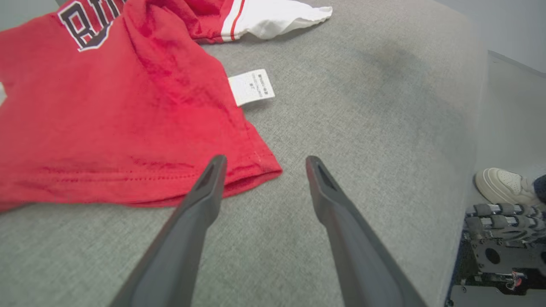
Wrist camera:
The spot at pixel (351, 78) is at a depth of 20.4 cm.
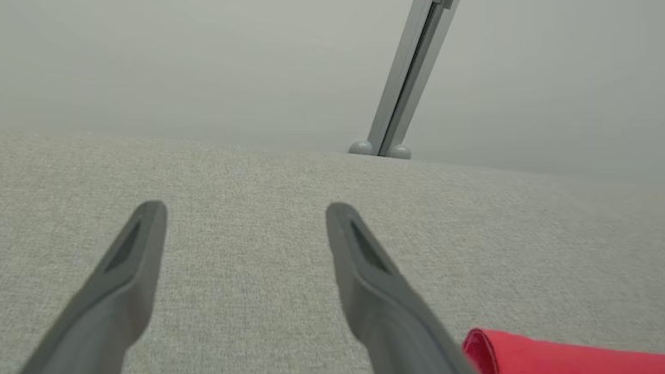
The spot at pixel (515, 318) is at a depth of 27.3 cm.
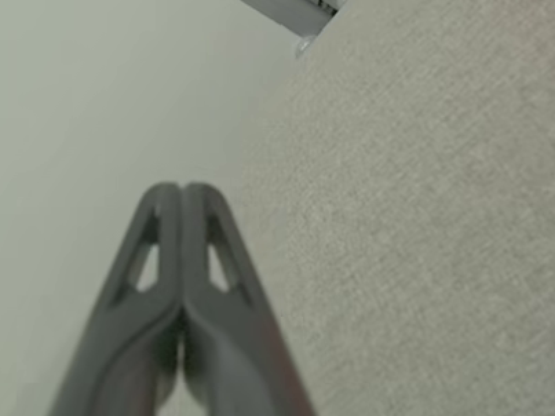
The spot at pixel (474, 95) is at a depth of 26.0 cm.
